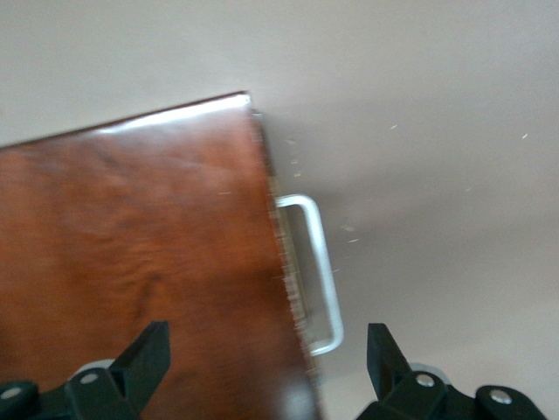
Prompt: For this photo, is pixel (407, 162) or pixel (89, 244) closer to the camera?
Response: pixel (89, 244)

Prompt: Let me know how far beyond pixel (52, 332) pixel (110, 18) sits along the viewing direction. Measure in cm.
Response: 13.9

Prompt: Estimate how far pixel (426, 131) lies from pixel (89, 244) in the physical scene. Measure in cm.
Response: 41.8

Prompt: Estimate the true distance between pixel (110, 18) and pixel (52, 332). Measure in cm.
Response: 35.5

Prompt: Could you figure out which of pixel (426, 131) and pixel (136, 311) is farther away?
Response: pixel (426, 131)

